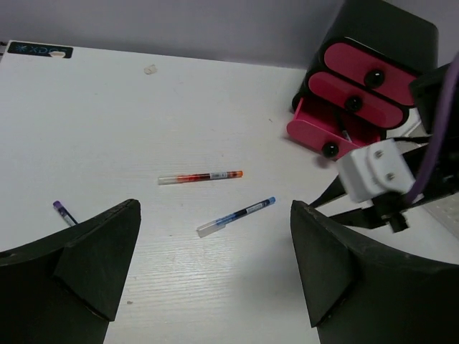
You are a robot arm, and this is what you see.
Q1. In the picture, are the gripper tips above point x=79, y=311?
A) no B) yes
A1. B

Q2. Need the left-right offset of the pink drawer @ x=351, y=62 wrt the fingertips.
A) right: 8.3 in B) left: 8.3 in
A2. A

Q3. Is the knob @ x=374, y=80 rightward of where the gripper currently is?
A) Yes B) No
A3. A

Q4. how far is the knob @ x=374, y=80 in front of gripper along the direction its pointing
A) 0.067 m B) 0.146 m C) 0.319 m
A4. C

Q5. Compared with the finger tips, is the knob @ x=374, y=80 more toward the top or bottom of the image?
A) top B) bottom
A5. A

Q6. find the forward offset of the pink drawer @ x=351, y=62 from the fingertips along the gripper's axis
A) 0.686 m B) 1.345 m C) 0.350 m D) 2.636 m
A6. C

